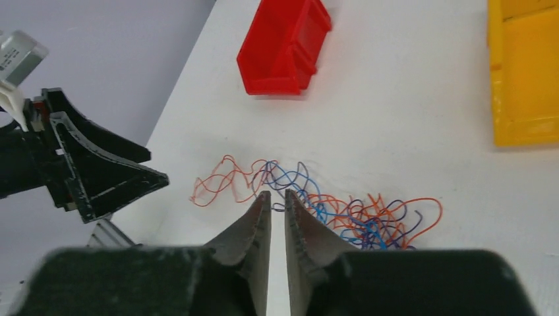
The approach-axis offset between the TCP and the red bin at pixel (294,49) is 31.9 cm.
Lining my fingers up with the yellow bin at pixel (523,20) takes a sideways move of 28.6 cm to the right.
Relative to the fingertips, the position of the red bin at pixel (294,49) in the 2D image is higher.
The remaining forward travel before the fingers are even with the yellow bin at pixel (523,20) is 24.4 cm.
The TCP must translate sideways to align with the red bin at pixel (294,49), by 2.9 cm to the right.
